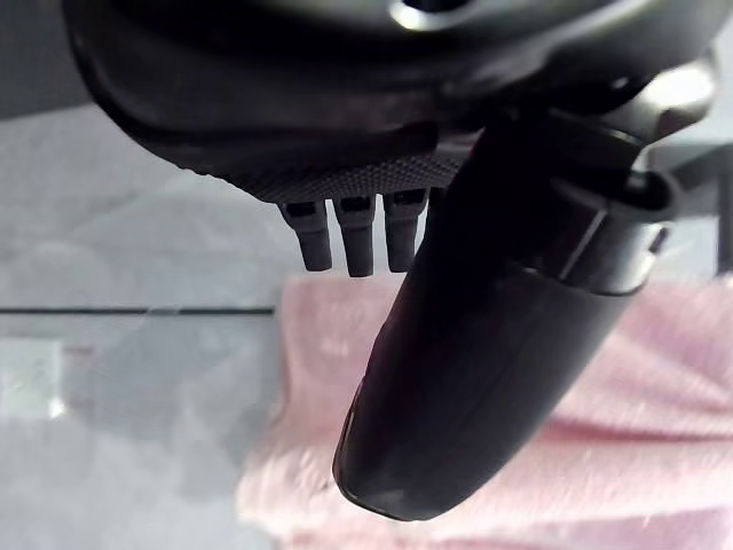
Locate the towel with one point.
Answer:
(641,435)

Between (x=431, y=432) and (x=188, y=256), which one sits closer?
(x=431, y=432)

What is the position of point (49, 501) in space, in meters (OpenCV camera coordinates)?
(-0.339, 0.217, 0.346)

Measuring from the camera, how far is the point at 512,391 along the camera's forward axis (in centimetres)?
5.8

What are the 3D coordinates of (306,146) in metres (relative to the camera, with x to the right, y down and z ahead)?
(-0.014, -0.025, 0.062)

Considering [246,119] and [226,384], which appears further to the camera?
[226,384]

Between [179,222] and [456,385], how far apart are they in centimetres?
37.9

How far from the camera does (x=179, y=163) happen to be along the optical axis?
67 mm

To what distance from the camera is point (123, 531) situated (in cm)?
33.5

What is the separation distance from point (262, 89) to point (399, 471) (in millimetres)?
73

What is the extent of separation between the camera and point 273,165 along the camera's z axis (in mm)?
69

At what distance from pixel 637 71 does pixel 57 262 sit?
49.5 centimetres

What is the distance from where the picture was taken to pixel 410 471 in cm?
7.1

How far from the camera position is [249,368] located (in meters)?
0.336

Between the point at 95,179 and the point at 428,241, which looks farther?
the point at 95,179

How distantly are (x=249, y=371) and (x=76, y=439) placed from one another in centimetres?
19.5

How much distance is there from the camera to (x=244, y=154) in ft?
0.209

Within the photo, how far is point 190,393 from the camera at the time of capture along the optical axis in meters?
0.342
